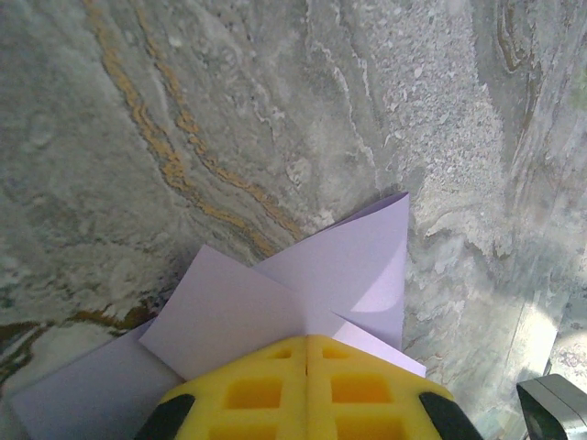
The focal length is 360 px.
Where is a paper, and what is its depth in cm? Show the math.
Location: (225, 312)
Opposite edges: (194, 377), (262, 275)
Size in pixels = √((262 - 194)² + (377 - 275)²) = 123 px
Physical size ≈ 2.4 cm
Distance from the camera = focal length · physical size / size in pixels = 360 · 2.4 / 123 = 7.0 cm
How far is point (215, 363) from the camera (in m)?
0.072
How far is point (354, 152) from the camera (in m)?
0.088
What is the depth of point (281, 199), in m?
0.075
